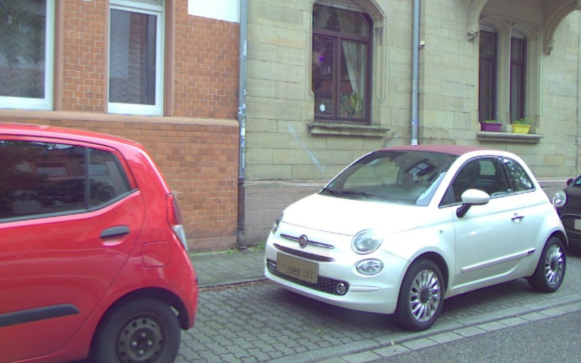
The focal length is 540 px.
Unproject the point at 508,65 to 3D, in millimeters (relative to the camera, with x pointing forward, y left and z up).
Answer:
(11738, -4561, 2363)

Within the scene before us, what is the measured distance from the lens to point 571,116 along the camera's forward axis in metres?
12.3

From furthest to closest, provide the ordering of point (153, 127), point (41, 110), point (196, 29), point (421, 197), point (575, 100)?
point (575, 100), point (196, 29), point (153, 127), point (41, 110), point (421, 197)

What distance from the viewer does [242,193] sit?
7.44 metres

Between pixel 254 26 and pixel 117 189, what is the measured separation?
4.75m

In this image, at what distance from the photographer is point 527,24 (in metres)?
11.2

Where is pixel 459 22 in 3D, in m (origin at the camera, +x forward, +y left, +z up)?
(9.92, -3.02, 2.78)

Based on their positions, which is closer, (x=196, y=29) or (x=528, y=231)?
(x=528, y=231)

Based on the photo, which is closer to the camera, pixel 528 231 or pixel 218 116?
pixel 528 231

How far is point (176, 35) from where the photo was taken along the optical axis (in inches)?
267

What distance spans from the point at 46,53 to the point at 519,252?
18.3 ft

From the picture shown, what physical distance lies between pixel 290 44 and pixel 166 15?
1.98 meters

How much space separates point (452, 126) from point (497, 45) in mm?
2161

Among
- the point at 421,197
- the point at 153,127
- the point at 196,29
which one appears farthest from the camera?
the point at 196,29

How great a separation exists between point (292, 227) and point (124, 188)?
1956mm

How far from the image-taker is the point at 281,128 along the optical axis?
25.9 feet

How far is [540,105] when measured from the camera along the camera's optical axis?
455 inches

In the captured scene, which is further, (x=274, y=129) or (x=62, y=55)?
(x=274, y=129)

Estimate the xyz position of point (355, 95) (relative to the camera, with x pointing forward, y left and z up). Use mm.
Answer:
(9442, -1109, 1451)

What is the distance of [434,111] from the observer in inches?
379

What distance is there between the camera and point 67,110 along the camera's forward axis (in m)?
5.91

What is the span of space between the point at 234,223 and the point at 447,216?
3.29 meters

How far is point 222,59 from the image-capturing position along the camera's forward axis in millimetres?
7232
